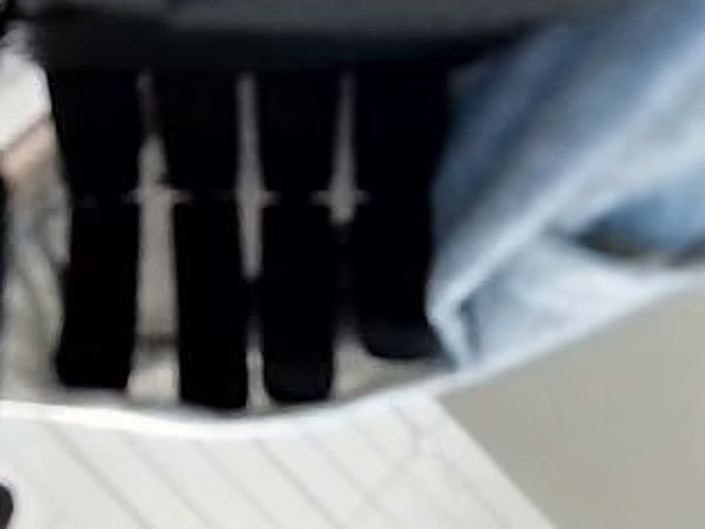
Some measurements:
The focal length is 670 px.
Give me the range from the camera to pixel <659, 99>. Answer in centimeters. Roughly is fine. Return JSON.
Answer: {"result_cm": 7}
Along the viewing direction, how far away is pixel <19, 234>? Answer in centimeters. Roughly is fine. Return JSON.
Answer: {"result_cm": 8}
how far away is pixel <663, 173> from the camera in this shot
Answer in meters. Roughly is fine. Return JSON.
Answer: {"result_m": 0.08}
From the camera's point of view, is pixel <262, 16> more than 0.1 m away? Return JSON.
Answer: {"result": false}
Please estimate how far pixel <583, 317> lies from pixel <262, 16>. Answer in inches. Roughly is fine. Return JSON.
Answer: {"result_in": 2}
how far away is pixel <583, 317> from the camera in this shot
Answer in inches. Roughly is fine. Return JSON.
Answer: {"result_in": 4}
